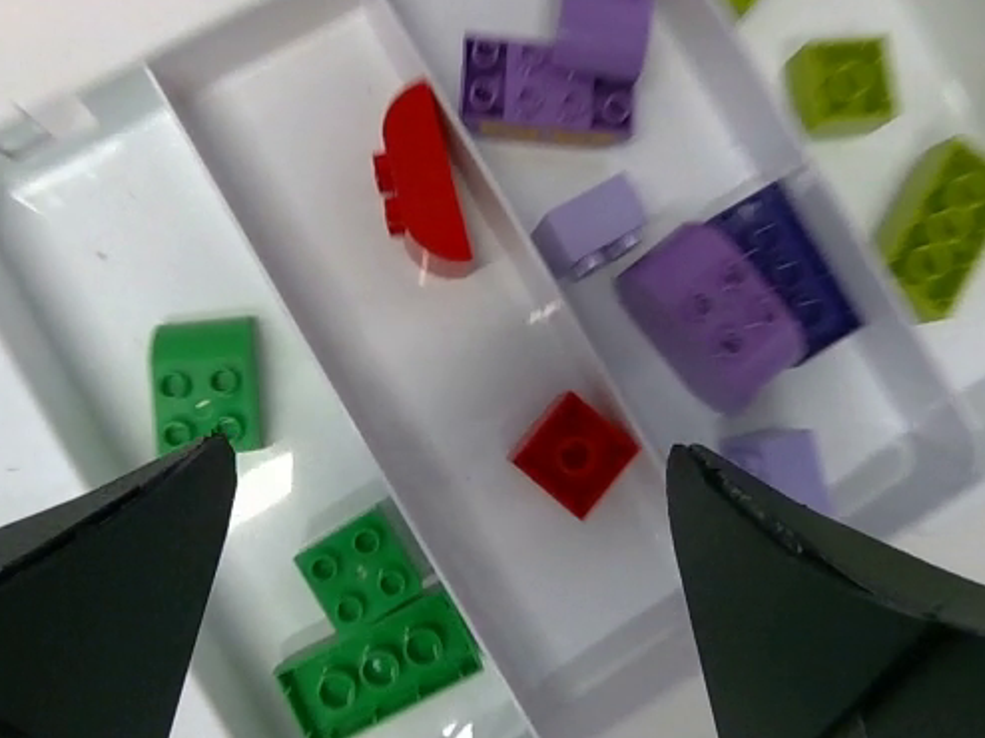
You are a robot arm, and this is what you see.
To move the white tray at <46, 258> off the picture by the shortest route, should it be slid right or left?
left

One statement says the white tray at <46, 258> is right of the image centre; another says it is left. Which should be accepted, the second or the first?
the second

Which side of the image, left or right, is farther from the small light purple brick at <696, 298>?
left

